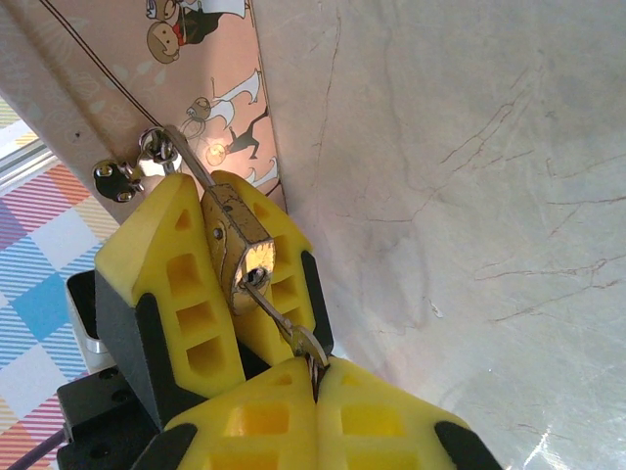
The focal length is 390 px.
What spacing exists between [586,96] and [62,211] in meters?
0.82

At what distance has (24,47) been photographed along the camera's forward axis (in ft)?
0.33

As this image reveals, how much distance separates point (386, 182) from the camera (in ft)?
0.47

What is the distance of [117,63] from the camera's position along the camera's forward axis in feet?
0.39

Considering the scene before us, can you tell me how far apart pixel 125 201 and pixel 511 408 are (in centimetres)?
19.6

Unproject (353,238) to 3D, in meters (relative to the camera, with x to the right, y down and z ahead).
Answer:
(0.024, 0.001, 0.200)

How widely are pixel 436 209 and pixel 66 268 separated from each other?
2.438 feet

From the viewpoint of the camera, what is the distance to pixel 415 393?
293 mm

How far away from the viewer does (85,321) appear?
165mm

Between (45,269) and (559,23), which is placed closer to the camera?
(559,23)

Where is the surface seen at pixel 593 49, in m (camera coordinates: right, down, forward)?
(0.050, -0.033, 0.067)

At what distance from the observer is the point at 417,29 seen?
9.2 centimetres

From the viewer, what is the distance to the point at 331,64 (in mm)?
126

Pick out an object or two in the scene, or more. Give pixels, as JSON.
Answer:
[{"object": "key", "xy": [279, 320]}]

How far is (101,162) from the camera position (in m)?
0.13

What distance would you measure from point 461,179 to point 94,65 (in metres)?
0.11

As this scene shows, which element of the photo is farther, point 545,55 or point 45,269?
point 45,269

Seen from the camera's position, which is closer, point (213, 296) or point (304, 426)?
point (304, 426)
